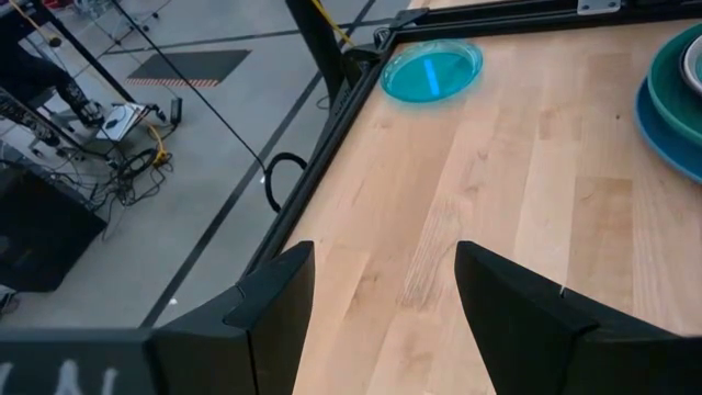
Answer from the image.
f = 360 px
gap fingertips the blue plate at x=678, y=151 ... 14.8 in
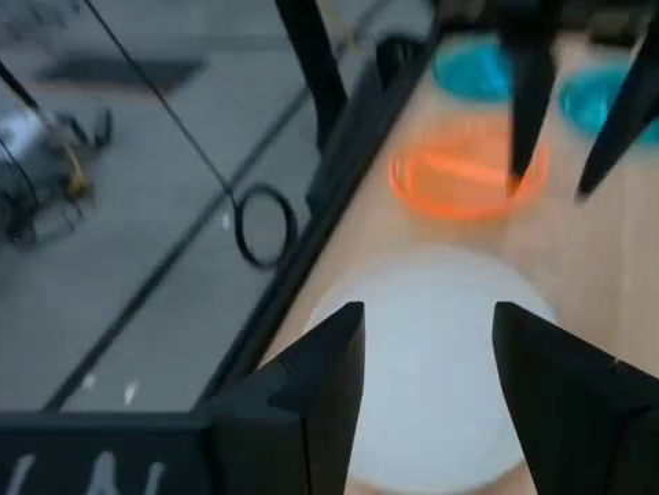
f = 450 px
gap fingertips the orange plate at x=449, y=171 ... 14.7 in
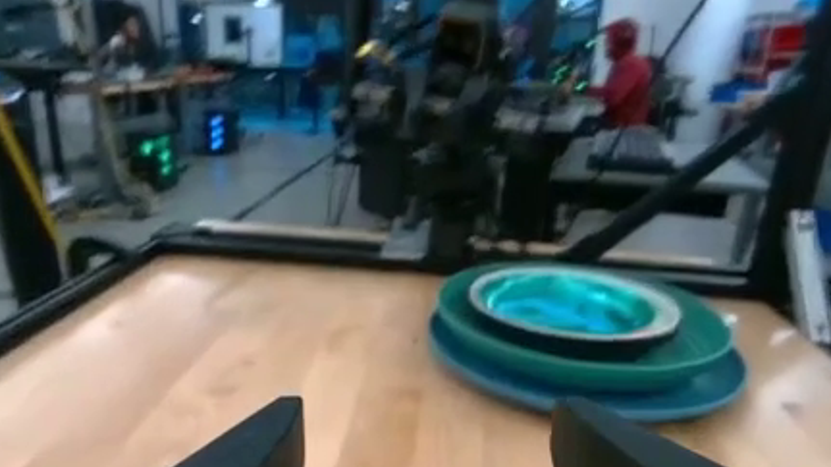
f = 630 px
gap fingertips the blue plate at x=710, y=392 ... 17.3 in
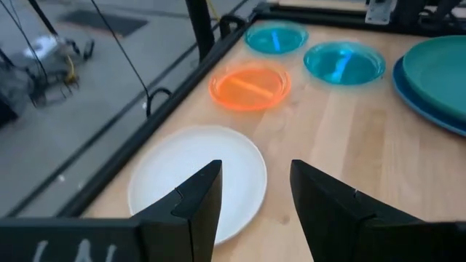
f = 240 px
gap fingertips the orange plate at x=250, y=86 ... 15.0 in
